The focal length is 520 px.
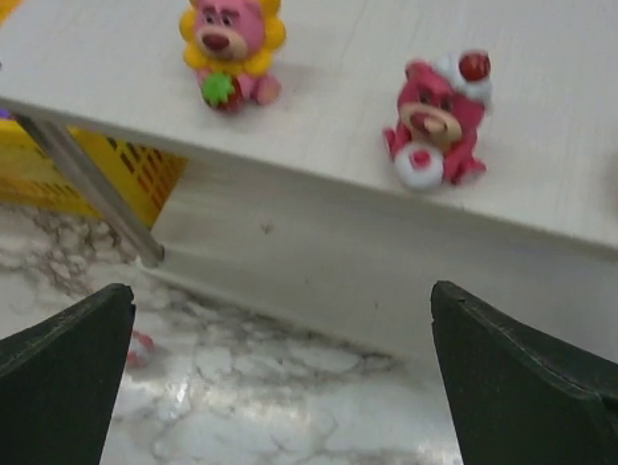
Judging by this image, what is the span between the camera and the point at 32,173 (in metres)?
0.566

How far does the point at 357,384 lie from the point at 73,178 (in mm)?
344

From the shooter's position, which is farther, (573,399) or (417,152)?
(417,152)

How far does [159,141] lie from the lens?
0.291 meters

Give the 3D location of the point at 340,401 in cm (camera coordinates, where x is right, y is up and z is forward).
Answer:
(3.2, -17.6, 54.6)

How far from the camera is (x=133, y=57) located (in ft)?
1.040

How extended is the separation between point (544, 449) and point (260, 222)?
511 millimetres

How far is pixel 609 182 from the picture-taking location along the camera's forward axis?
240mm

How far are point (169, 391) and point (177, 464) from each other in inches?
2.99

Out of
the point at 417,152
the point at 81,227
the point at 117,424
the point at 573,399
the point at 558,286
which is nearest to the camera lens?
the point at 573,399

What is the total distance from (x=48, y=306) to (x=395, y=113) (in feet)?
1.773

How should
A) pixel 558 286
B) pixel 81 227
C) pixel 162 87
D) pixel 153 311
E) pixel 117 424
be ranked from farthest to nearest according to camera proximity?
pixel 81 227
pixel 153 311
pixel 117 424
pixel 558 286
pixel 162 87

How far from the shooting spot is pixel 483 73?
200mm

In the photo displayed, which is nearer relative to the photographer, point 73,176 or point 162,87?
point 162,87

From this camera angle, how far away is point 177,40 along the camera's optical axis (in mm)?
320

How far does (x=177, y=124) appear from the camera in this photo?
28.7cm

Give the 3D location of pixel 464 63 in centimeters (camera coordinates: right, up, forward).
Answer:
(6.0, 6.6, 20.1)

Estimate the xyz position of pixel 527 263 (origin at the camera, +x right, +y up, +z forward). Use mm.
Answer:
(218, -31, 523)

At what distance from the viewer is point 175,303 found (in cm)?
61.9

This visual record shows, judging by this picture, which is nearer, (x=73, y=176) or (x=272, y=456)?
(x=73, y=176)

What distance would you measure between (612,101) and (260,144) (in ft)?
0.589

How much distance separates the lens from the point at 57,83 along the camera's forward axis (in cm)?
31.3

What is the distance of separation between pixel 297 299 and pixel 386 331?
95 millimetres
